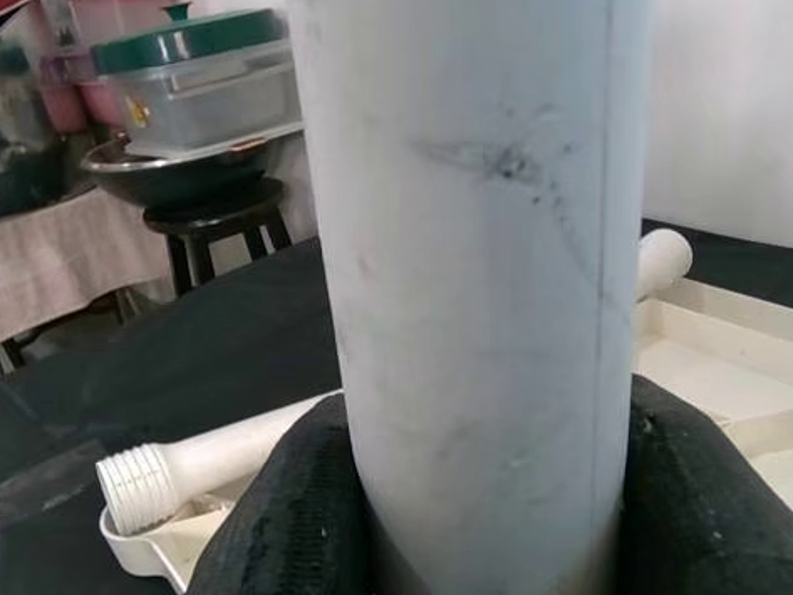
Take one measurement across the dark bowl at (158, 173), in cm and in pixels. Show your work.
True size ≈ 24.3 cm
Edges: (89, 172), (262, 175)
Size in the image = √((262 − 89)² + (175 − 172)²) = 173 px
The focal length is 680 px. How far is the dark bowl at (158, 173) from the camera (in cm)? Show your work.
Distance from the camera = focal length × true size ÷ size in the image = 680 × 24.3 ÷ 173 = 95.5 cm
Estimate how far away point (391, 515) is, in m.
0.07
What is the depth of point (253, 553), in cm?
6.2
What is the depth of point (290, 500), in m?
0.07
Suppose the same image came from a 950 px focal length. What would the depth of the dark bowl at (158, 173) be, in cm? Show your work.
Distance from the camera = focal length × true size ÷ size in the image = 950 × 24.3 ÷ 173 = 133.4 cm
